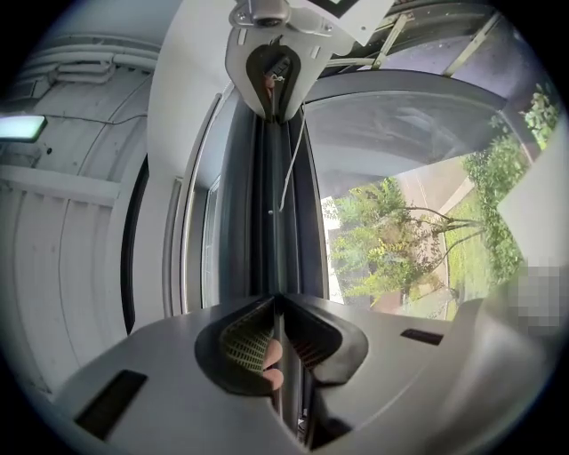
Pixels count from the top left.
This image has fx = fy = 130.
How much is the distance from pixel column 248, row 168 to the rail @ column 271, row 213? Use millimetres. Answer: My estimate is 59 mm.
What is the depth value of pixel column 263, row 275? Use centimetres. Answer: Around 11.9 cm.
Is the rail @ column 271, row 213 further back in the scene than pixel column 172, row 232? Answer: no
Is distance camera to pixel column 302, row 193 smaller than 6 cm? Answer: no
